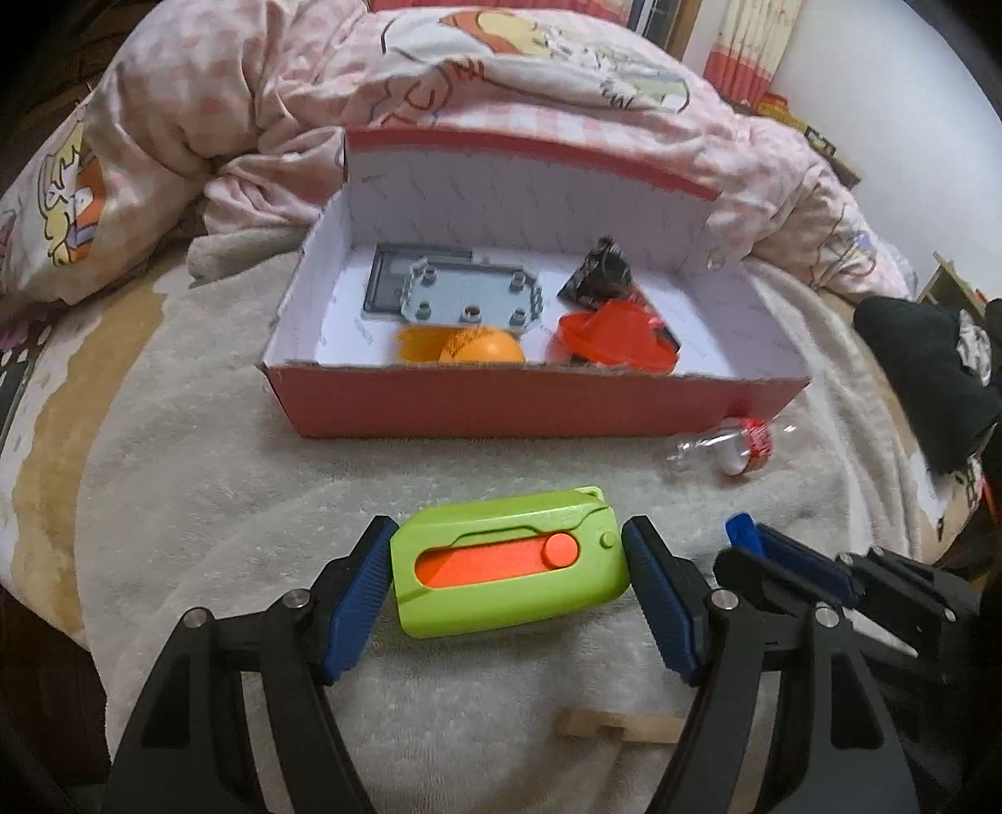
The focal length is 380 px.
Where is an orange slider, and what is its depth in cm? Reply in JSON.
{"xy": [511, 561], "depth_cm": 10.5}
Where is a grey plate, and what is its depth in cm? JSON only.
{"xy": [473, 301], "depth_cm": 18.0}
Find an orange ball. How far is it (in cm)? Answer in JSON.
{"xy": [480, 351], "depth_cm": 15.4}
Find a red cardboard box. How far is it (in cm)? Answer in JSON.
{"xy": [533, 401], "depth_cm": 15.5}
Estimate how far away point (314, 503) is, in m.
0.143
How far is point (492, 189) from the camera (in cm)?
22.7
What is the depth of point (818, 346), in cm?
29.5
